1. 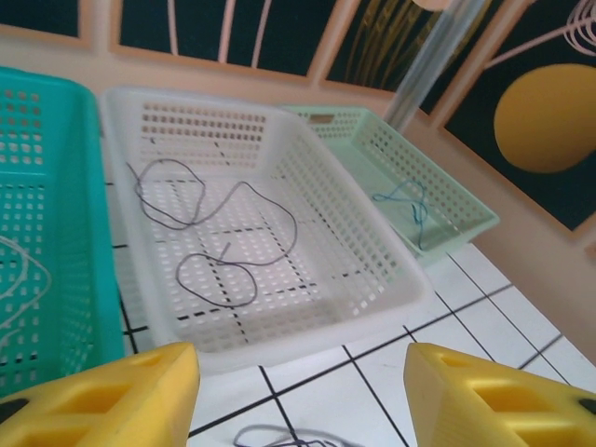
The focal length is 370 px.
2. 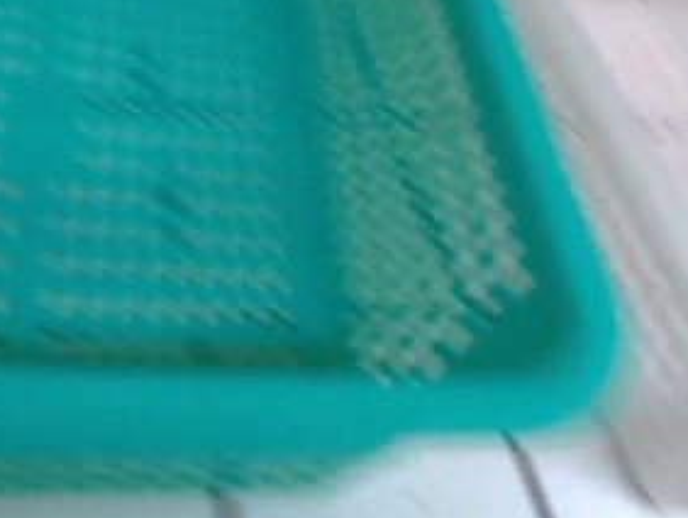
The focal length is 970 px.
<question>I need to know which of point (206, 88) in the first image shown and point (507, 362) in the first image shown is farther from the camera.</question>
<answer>point (206, 88) in the first image shown</answer>
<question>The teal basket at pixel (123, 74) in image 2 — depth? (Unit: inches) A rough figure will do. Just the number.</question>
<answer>15</answer>
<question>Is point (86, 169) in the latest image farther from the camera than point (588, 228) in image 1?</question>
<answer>Nope</answer>
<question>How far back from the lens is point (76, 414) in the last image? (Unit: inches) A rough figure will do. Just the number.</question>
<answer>7</answer>
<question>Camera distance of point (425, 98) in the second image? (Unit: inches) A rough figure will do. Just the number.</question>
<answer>12</answer>
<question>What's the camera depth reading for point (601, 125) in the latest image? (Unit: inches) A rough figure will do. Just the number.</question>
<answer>11</answer>
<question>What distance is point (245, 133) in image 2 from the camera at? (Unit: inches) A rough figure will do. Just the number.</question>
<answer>15</answer>
